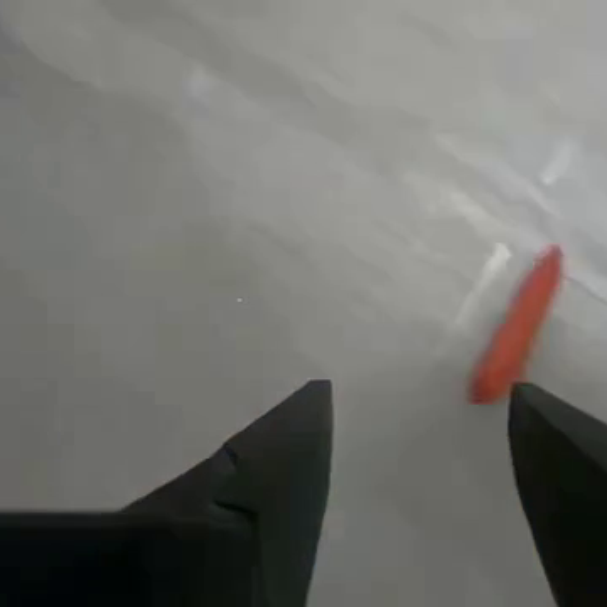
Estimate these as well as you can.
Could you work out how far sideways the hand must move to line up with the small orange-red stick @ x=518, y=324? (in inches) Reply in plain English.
Centering the tool tip on the small orange-red stick @ x=518, y=324 calls for a sideways translation of 1.6 inches to the right.

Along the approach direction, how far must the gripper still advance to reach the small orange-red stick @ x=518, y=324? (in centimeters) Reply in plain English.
Along the gripper's pointing direction, the small orange-red stick @ x=518, y=324 lies ahead of the fingertips by 8.2 centimeters.

